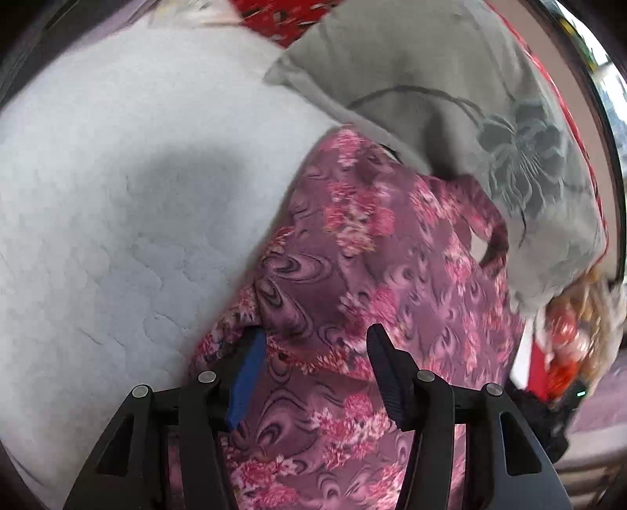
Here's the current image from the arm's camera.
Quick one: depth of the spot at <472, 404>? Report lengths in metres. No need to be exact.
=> 0.06 m
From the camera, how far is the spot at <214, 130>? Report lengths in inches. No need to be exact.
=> 6 in
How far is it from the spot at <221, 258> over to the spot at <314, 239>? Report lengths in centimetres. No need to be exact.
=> 6 cm
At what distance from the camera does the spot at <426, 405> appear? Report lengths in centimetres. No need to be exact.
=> 6 cm
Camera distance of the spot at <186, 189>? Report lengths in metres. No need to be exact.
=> 0.13 m
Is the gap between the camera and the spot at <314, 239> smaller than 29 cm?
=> yes
